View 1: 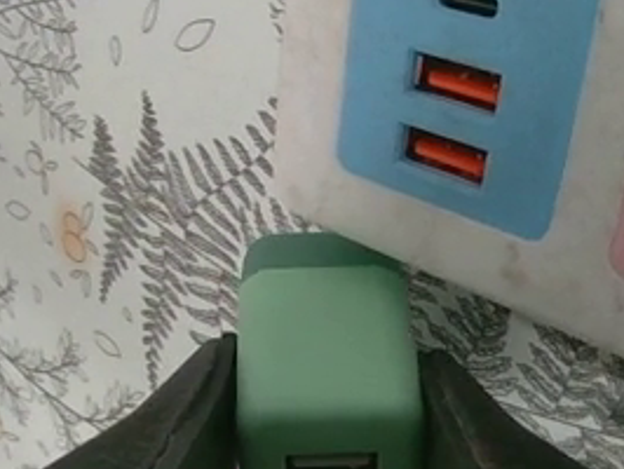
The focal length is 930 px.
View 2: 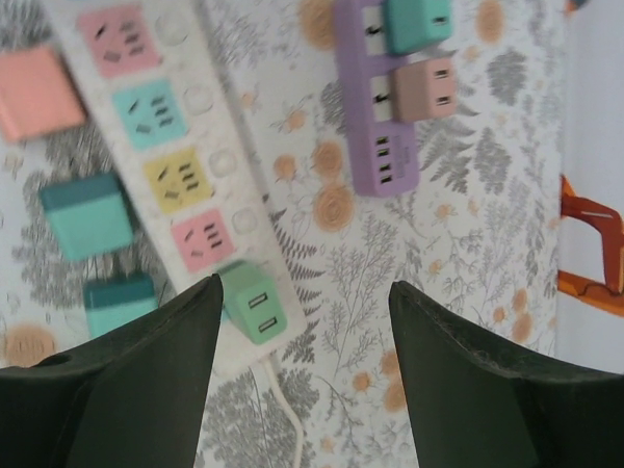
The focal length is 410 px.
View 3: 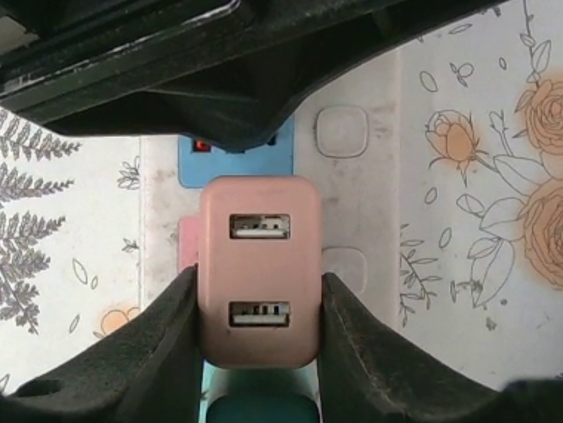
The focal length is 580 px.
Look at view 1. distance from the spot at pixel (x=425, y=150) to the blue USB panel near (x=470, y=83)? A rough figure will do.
about 1 cm
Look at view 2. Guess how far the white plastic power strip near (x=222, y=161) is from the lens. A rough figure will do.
about 27 cm
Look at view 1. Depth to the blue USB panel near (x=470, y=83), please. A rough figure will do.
about 12 cm
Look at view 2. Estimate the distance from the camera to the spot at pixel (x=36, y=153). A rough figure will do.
about 24 cm
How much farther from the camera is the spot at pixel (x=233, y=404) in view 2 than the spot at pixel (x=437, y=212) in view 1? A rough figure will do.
21 cm
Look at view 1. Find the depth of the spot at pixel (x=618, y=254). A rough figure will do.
about 11 cm
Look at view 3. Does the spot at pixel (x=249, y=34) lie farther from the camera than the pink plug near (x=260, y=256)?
no
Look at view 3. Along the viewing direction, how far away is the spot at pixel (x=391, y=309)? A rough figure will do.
about 18 cm
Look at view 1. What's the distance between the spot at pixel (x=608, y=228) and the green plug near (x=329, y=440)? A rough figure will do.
about 5 cm
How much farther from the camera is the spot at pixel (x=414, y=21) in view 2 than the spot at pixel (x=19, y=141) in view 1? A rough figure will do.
4 cm
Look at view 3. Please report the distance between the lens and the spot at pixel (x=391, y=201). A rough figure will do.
about 18 cm
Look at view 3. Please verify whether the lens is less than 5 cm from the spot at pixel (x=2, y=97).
no
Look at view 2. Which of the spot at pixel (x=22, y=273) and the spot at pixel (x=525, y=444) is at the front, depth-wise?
the spot at pixel (x=525, y=444)
